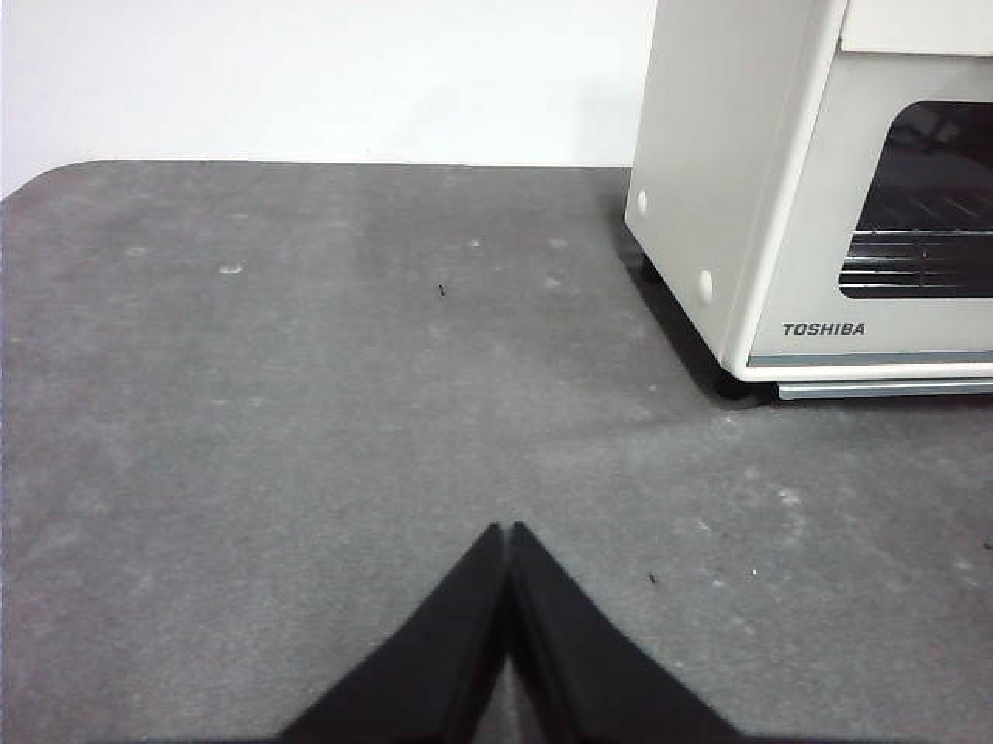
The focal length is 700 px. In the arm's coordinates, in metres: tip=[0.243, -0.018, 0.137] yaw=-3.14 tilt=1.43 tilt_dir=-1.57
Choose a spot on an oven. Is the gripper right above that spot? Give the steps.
Oven: pixel (806, 186)
Spot straight below the gripper: below the image
Error right in the image ≈ 0.121 m
Error up in the image ≈ 0.199 m
Image right, in the arm's axes = (cos(yaw), sin(yaw)) = (cos(-3.14), sin(-3.14)) = (-1.000, -0.002)
Image up, in the arm's axes = (-sin(yaw), cos(yaw)) = (0.002, -1.000)
Move = error right * image right + error up * image up = 0.121 * (-1.000, -0.002) + 0.199 * (0.002, -1.000) = (-0.121, -0.199) m
New position = tip + move = (0.243, -0.018) + (-0.121, -0.199) = (0.122, -0.217) m
Distance to move = sqrt((-0.121)^2 + (-0.199)^2) = 0.233 m
Lined up (within 0.02 m)? 0.233 >= 0.02, so no
